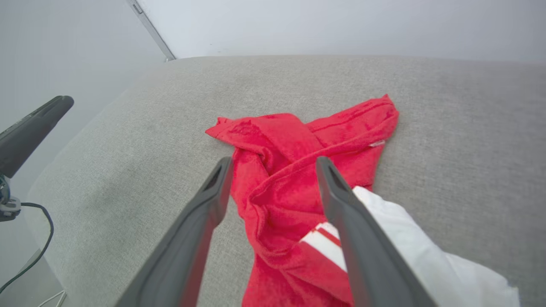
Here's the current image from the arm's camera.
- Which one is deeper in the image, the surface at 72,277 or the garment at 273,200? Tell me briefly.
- The surface at 72,277, I'd say.
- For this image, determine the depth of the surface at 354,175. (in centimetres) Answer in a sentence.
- The camera is 18.0 cm from the surface at 354,175.
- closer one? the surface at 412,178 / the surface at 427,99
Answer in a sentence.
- It looks like the surface at 412,178 is nearer.
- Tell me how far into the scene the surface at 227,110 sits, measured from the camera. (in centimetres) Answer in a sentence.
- It's roughly 32.5 cm from the lens.
